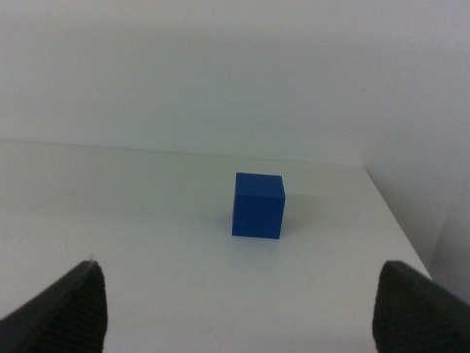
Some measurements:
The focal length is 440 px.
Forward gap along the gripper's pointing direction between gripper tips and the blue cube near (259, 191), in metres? In the gripper's forward direction, the gap from the tips to the blue cube near (259, 191) measures 0.309m.
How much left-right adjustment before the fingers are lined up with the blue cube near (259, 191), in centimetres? The horizontal offset in the image from the tool tip to the blue cube near (259, 191) is 3.4cm right.
